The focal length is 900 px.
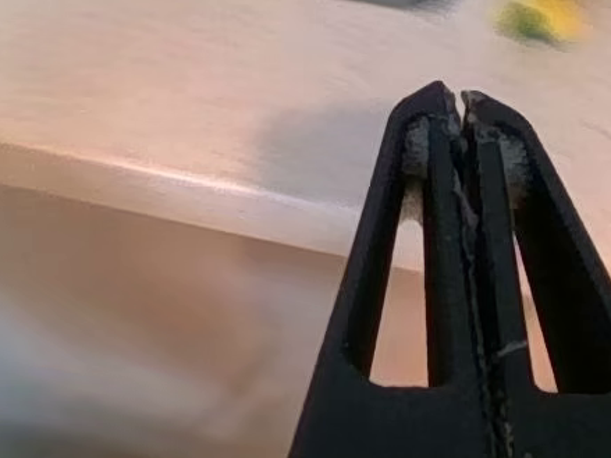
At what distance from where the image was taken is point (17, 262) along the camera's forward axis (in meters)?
0.468

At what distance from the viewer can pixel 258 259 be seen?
0.394 m

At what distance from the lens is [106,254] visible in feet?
1.407

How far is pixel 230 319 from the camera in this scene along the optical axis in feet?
1.525

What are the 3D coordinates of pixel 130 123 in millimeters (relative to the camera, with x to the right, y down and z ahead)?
(-68, -42, 362)

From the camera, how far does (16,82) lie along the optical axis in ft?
1.222

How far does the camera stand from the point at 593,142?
13.72 inches

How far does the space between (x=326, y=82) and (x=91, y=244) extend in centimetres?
13.8

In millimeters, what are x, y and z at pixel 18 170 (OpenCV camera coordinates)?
(-114, -24, 372)

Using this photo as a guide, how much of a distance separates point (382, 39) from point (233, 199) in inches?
3.71

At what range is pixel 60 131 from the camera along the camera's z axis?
0.362 meters

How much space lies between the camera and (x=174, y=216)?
0.371 metres

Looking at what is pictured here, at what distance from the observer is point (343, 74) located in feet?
1.208

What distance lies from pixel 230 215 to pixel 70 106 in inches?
3.07

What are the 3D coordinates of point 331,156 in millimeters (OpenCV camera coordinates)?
(11, -28, 351)
